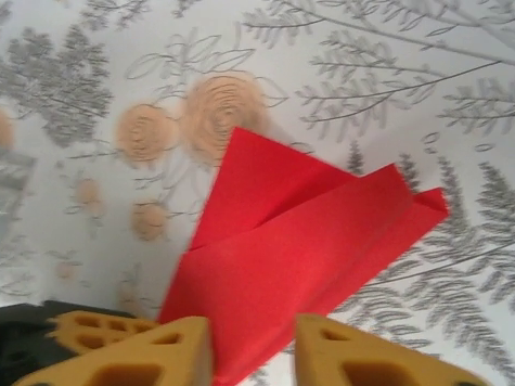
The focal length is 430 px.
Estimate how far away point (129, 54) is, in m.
0.198
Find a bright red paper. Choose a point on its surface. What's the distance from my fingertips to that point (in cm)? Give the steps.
Where the fingertips would meet: at (252, 337), depth ≈ 9.4 cm
Bright red paper: at (295, 231), depth ≈ 15.9 cm
Forward = object depth - fingertip depth = 15.9 - 9.4 = 6.5 cm
Right of the fingertips ≈ 1.7 cm
Down from the fingertips ≈ -1.5 cm
Total distance = √(forward² + right² + down²) = √(6.5² + 1.7² + (-1.5)²) = 6.9 cm
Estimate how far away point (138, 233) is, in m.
0.196
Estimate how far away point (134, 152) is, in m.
0.197
